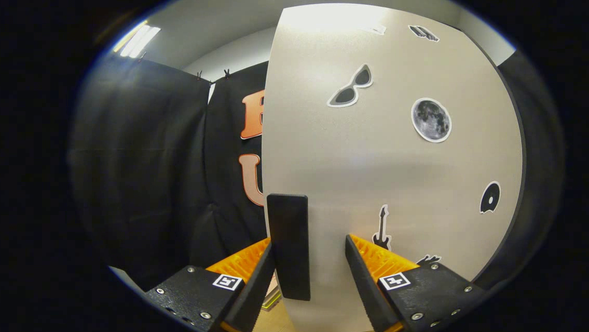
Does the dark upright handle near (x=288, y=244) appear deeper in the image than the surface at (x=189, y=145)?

No.

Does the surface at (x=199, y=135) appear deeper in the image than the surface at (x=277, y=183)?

Yes.

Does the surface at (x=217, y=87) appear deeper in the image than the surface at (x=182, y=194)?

Yes.

